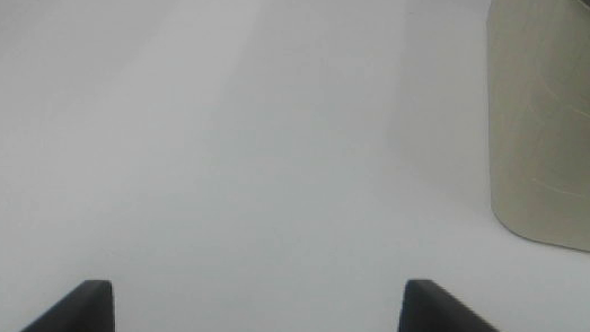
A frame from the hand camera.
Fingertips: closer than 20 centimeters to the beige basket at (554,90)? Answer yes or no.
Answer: No
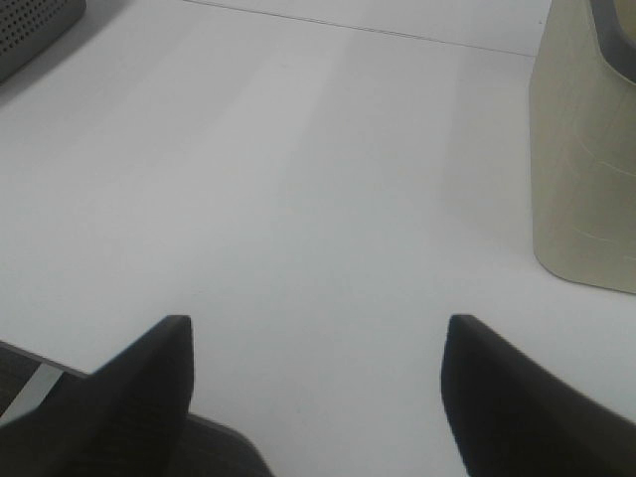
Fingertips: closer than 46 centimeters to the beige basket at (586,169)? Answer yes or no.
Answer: Yes
